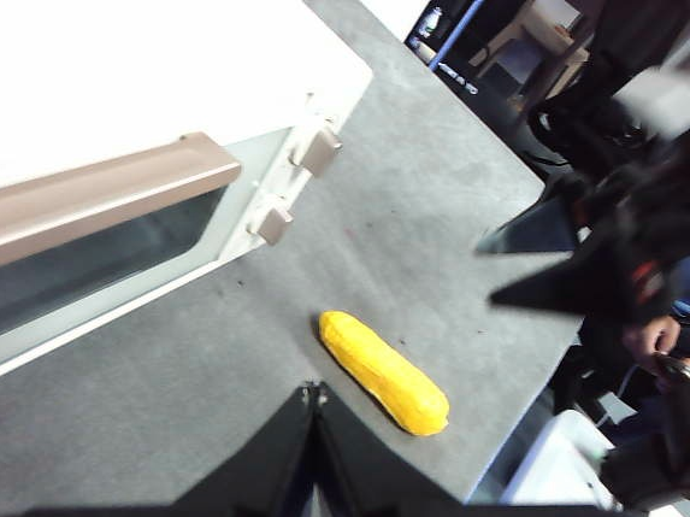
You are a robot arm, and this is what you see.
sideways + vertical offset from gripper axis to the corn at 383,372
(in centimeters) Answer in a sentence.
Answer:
To center the corn at 383,372 on the tool axis, the gripper moves 5.5 centimeters right and 14.6 centimeters down.
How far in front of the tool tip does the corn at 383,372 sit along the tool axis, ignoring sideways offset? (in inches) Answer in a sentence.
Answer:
Along the gripper's pointing direction, the corn at 383,372 lies ahead of the fingertips by 11.2 inches.
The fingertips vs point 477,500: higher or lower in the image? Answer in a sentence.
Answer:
The fingertips are higher in the image.
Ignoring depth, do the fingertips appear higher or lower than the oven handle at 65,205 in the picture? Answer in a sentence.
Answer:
In the picture, the fingertips appear lower than the oven handle at 65,205.
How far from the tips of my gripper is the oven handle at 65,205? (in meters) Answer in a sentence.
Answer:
Measured from the fingertips, the oven handle at 65,205 is 0.127 meters away.
